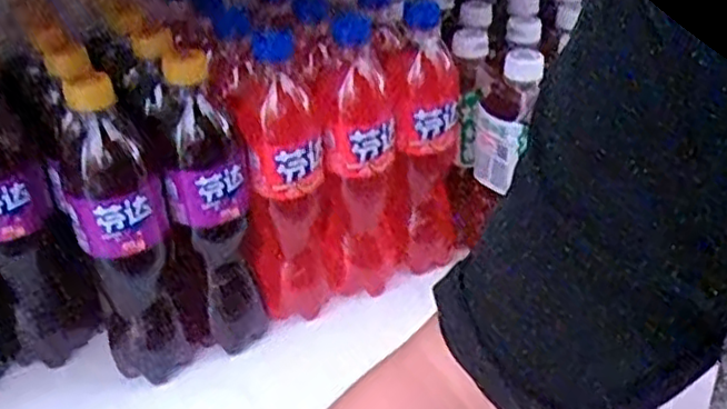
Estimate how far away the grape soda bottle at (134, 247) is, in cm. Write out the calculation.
Opposite edges: (87, 72), (156, 385)
True size ≈ 22.8 cm
Size in the image = sqrt((156 - 87)^2 + (385 - 72)^2) = 321 px
Focal length ≈ 740 px
Depth = focal length * true size / size in the image = 740 * 22.8 / 321 = 52.6 cm
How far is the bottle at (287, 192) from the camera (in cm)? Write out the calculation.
Opposite edges: (265, 31), (304, 318)
True size ≈ 22.5 cm
Size in the image = sqrt((304 - 265)^2 + (318 - 31)^2) = 290 px
Depth = focal length * true size / size in the image = 740 * 22.5 / 290 = 57.4 cm
